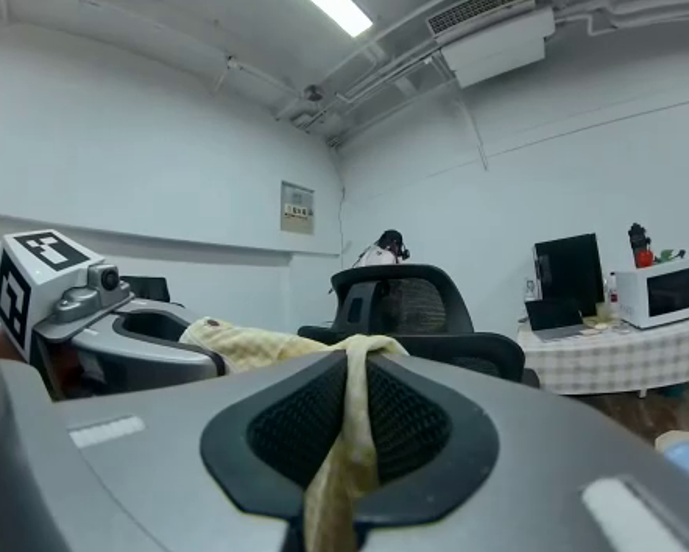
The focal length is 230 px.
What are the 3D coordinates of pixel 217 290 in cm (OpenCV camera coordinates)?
(-113.6, 15.7, 200.8)

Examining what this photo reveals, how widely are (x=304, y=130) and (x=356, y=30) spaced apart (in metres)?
1.615

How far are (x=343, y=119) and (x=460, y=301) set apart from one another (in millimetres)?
3012

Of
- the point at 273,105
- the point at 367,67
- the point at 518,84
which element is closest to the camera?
the point at 518,84

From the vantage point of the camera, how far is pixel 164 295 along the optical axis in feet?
4.016

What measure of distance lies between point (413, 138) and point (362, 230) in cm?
124.8

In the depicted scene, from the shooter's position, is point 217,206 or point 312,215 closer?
point 217,206

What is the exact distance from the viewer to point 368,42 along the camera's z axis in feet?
4.485

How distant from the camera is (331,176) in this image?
296.4 centimetres

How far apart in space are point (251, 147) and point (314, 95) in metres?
0.832

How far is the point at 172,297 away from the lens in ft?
5.670

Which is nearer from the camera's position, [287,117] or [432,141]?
[432,141]

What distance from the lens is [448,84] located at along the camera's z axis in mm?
1832

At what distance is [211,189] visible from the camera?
1862 mm

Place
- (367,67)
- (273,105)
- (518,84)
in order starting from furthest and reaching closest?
(273,105) > (367,67) > (518,84)

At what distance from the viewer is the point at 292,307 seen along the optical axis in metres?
2.554

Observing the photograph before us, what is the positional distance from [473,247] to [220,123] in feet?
8.841

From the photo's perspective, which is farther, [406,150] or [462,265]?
[406,150]

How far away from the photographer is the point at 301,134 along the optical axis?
261.0 cm

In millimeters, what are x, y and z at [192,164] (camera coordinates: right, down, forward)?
(-1348, -924, 1719)

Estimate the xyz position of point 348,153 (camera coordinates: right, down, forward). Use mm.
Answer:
(43, -1678, 2962)

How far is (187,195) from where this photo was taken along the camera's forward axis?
171.9 cm

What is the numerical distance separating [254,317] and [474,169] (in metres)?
2.544
